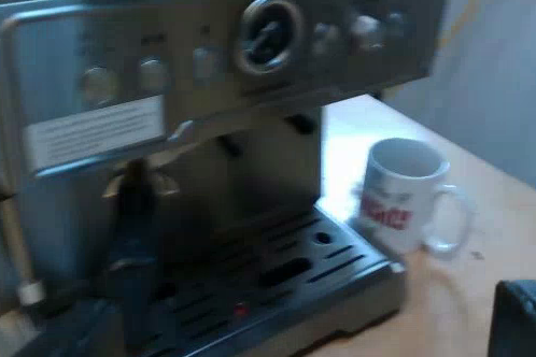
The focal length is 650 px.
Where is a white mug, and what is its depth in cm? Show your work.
Pixel: (419, 165)
Opposite edges: (363, 187), (474, 210)
Size in pixels = √((474 - 363)² + (210 - 187)²) = 113 px
True size ≈ 11.9 cm
Distance = focal length · true size / size in pixels = 650 · 11.9 / 113 = 68.5 cm
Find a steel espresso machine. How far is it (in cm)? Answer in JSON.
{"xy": [143, 68], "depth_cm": 33.1}
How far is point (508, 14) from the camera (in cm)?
145.9
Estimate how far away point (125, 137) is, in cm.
34.5
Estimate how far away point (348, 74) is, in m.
0.426
